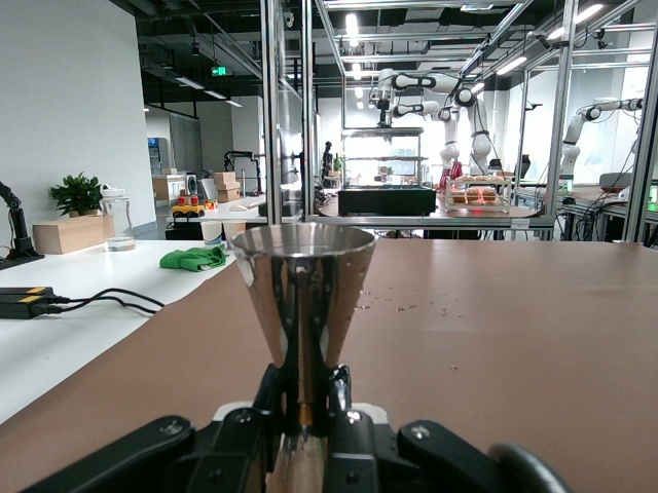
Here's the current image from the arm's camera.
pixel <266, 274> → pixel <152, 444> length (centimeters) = 5
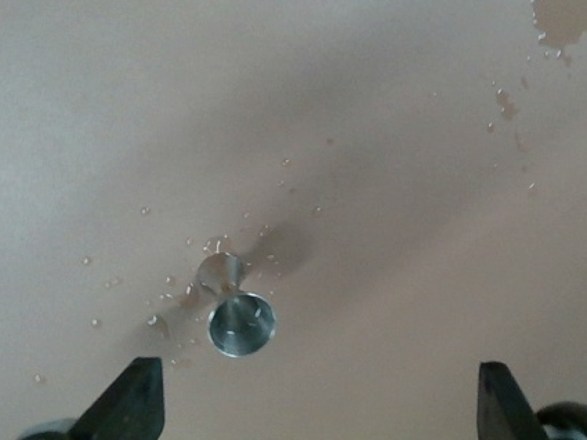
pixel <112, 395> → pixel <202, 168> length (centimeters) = 35
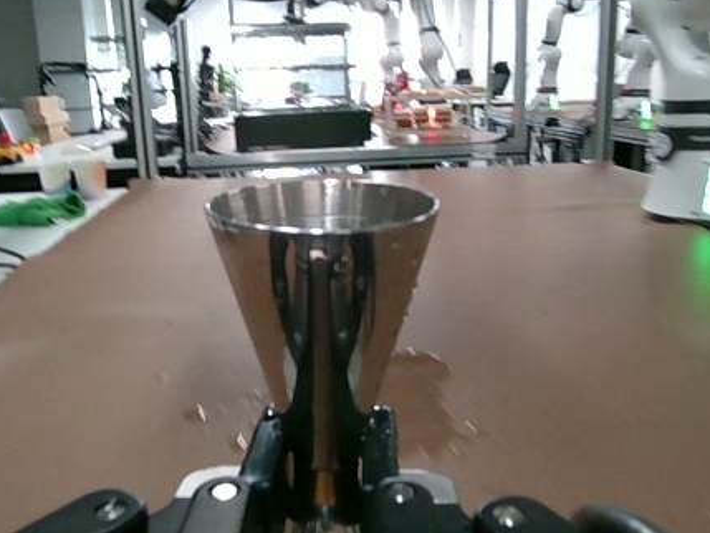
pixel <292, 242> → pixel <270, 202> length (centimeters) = 3
